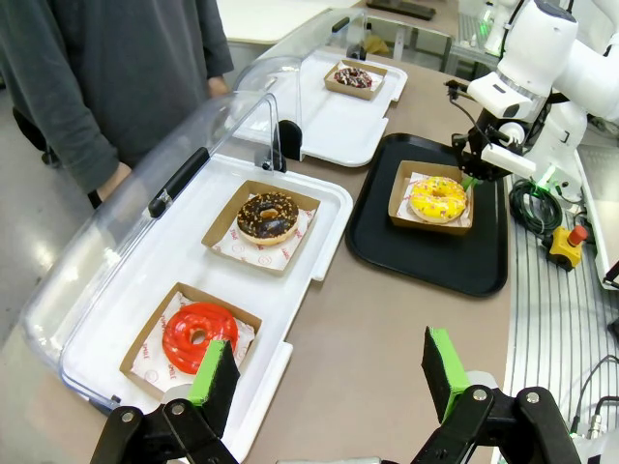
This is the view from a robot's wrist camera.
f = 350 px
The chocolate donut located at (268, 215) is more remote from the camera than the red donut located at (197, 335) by 12 centimetres.
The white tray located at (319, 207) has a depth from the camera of 55 centimetres.
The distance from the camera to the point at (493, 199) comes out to 61 centimetres.
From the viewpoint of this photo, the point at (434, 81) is 90 centimetres away.
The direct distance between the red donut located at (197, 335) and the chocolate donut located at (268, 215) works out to 21 centimetres.
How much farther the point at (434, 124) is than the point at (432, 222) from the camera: 22 centimetres.
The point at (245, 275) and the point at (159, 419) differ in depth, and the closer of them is the point at (159, 419).
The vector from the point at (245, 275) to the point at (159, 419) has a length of 38 centimetres.
